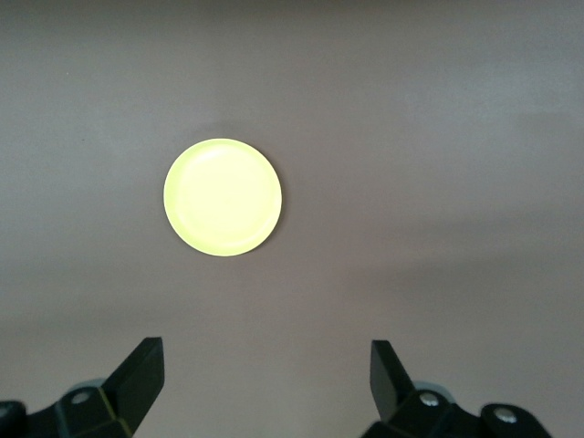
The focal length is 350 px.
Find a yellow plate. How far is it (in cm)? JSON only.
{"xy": [222, 186], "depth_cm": 56.4}
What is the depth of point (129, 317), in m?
0.599
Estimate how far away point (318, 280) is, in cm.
58.7
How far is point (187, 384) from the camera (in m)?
0.614
